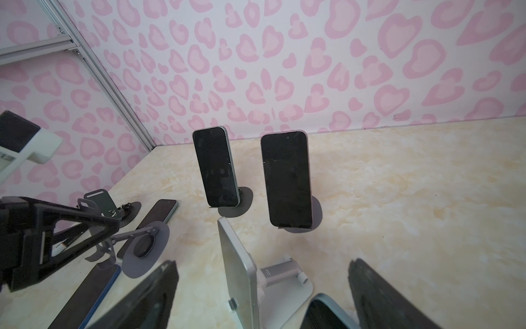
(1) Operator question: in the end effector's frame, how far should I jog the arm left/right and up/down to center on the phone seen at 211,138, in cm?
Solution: 8.8 to the left, 2.3 down
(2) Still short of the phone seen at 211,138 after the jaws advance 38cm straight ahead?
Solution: no
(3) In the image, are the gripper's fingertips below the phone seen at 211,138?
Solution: yes
